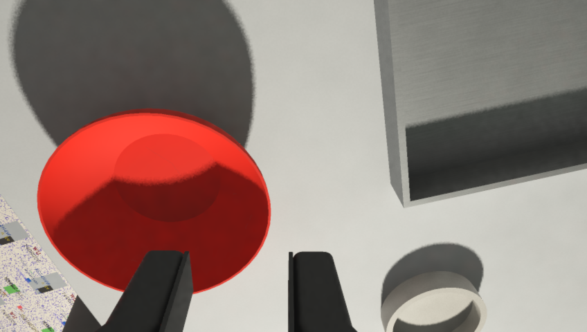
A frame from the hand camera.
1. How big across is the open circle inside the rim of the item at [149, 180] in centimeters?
9
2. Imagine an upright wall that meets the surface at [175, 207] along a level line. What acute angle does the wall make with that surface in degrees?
90
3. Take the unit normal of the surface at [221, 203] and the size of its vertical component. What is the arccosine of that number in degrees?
35
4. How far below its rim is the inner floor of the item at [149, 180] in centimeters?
3
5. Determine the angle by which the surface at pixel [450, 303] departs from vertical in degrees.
90
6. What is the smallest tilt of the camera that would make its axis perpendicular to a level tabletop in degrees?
31
